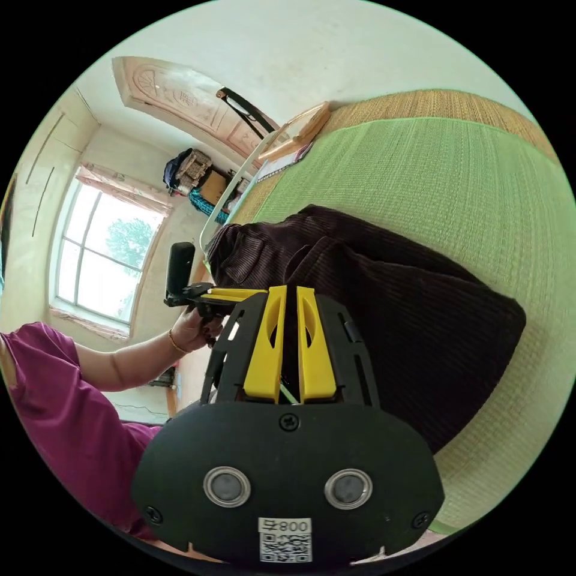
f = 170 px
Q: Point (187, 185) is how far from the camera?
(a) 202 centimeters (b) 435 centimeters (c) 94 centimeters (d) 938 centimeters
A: a
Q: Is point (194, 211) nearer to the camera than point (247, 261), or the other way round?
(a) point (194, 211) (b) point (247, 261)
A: b
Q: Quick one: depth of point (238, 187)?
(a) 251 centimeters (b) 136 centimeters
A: a
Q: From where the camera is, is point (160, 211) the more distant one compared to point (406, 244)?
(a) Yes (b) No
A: a
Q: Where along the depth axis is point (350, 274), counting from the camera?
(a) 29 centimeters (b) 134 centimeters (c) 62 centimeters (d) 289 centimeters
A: a
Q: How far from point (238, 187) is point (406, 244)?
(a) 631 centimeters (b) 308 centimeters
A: b
